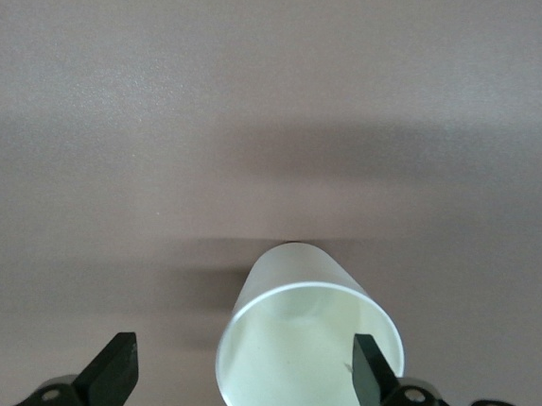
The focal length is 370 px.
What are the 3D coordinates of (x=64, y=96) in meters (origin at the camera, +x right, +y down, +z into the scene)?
(-0.112, -0.058, 0.199)

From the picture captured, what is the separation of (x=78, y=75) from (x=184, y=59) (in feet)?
0.189

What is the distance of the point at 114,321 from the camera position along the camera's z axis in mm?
228

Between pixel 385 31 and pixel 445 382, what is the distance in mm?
230

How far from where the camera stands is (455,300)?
235 millimetres

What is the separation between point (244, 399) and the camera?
159 mm

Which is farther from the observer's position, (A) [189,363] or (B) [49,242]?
(A) [189,363]

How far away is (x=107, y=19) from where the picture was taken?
0.629 feet

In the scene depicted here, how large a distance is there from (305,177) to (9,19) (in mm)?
176

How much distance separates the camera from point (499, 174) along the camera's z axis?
218mm

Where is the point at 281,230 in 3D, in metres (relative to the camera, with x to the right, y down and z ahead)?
(0.006, 0.017, 0.220)

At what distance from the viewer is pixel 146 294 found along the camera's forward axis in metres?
0.225

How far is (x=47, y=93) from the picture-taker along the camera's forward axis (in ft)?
0.650

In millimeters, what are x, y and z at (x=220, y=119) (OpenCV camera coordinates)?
(-28, -46, 205)

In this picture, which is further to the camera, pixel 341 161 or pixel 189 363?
pixel 189 363

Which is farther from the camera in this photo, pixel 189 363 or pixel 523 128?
pixel 189 363

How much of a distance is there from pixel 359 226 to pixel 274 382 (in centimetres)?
10.1

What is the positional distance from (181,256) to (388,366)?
139 mm

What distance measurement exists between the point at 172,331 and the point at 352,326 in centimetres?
11.4

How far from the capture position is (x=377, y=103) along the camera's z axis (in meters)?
0.207

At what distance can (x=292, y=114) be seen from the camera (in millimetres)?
206
